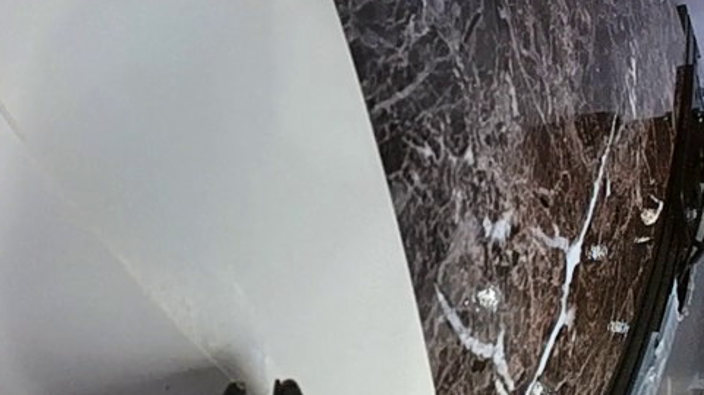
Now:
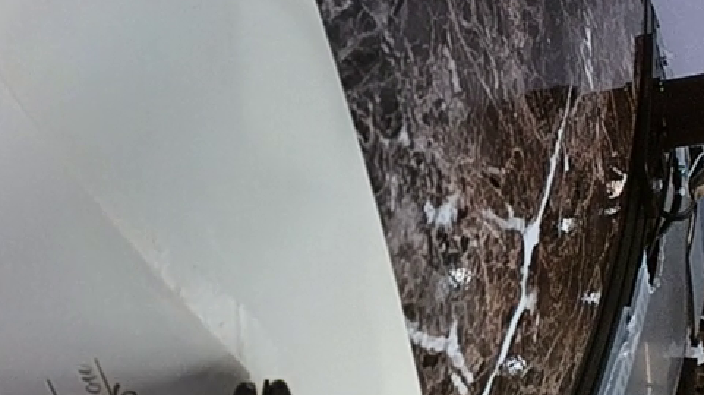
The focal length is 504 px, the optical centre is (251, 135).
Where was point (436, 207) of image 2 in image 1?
[493, 222]
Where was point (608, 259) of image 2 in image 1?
[640, 284]
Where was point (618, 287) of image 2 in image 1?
[648, 313]
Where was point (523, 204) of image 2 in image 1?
[568, 224]
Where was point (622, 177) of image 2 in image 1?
[658, 205]
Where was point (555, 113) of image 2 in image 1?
[600, 139]
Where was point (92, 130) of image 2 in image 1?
[210, 136]
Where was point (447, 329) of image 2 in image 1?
[495, 338]
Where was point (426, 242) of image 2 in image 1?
[483, 254]
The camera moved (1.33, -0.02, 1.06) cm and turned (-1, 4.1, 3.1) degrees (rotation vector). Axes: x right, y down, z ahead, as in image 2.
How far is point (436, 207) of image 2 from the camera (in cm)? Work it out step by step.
Same point in image 1: (493, 222)
Lens distortion: too large to triangulate
Depth by eye ~ 14.4 cm
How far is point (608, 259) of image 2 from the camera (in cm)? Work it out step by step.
Same point in image 1: (640, 284)
Lens distortion: too large to triangulate
Depth by eye ~ 25.0 cm
